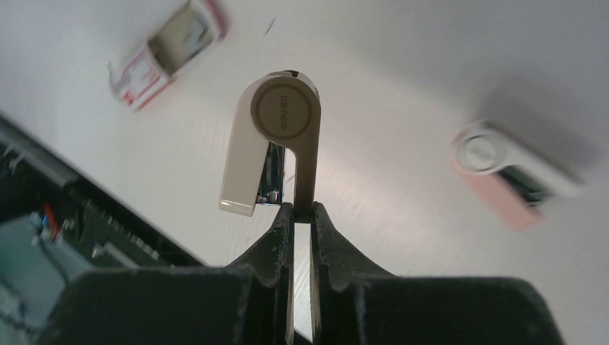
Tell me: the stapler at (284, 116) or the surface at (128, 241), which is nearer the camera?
The stapler at (284, 116).
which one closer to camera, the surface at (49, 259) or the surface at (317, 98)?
The surface at (317, 98).
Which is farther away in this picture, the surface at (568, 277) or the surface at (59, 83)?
The surface at (59, 83).
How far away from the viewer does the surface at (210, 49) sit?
About 25.2 centimeters.
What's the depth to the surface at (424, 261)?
About 23.2 centimeters.
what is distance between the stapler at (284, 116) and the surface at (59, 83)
About 38.2 centimeters.
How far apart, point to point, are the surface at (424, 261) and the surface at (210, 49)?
About 23.8 centimeters.
